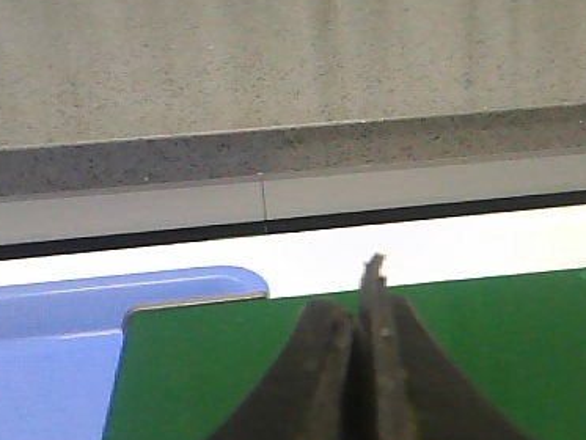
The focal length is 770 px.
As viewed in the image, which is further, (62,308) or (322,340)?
(62,308)

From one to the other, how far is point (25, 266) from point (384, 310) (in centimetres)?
54.3

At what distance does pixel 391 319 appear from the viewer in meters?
0.106

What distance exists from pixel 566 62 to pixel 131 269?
400 mm

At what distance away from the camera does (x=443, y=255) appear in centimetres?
57.9

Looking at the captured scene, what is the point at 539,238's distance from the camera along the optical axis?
0.590 metres

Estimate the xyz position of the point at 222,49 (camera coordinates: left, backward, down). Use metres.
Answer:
(0.066, -0.722, -0.160)

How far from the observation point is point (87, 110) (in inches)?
24.28

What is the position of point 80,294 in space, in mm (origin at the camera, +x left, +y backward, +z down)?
(138, -523, 48)

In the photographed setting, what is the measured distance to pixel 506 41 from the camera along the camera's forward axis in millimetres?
698

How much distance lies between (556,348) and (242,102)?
1.074 ft

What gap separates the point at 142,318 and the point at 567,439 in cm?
22.7

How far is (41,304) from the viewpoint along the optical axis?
52.4 centimetres

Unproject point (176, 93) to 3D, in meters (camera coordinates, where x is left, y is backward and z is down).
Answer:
(0.095, -0.637, -0.104)

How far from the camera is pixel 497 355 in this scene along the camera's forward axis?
38.6cm

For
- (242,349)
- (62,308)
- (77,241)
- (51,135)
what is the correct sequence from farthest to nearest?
1. (77,241)
2. (51,135)
3. (62,308)
4. (242,349)

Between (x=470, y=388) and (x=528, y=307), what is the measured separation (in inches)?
13.59

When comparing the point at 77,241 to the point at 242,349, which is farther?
the point at 77,241

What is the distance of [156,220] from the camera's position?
61.6 cm

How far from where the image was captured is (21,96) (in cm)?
65.0

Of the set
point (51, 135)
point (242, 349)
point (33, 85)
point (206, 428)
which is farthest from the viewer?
point (33, 85)

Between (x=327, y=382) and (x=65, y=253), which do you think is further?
(x=65, y=253)

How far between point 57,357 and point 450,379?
0.463m
